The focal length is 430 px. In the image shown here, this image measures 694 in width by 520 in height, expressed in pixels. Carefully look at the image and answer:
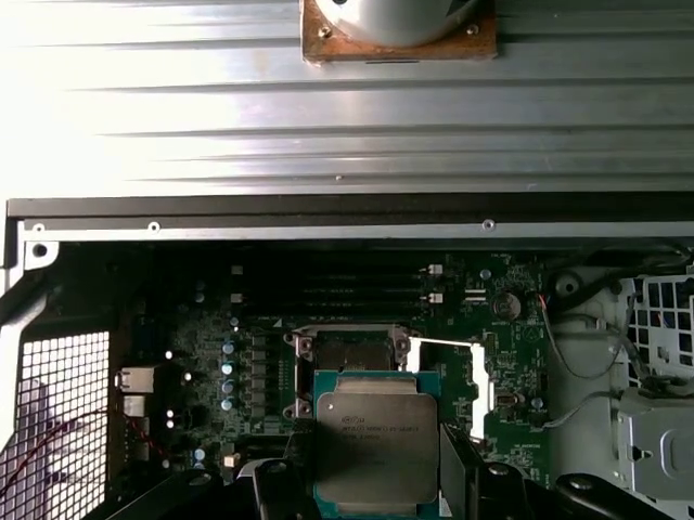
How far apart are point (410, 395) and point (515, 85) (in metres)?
0.304

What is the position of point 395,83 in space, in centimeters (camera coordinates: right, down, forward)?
(4.0, -15.0, 35.3)

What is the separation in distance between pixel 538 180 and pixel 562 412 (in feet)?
0.598

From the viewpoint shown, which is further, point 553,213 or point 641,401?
point 641,401

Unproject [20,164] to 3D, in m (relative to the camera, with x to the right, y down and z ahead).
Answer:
(-0.277, -0.086, 0.358)

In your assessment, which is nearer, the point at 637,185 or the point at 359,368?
the point at 359,368

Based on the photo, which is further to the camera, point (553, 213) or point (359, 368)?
point (359, 368)

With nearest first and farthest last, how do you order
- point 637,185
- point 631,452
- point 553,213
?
point 553,213 → point 631,452 → point 637,185

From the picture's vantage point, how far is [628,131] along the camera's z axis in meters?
0.345

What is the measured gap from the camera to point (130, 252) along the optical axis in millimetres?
260

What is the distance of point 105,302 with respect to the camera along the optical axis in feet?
0.822

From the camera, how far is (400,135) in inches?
13.79

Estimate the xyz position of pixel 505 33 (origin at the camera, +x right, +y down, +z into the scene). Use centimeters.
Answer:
(13.2, -19.4, 35.4)

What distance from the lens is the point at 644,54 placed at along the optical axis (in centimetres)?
35.0

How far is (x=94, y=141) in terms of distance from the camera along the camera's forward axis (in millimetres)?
358

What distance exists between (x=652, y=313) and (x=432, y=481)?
0.236 meters

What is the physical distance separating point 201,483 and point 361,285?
227 millimetres

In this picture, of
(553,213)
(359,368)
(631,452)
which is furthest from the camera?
(359,368)

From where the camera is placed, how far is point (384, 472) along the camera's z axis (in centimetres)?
14.5

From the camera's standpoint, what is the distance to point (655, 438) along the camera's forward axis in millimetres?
229

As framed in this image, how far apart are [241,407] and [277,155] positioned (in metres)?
0.200

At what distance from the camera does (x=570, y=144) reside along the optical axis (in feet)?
1.134

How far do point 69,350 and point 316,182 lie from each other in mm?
207
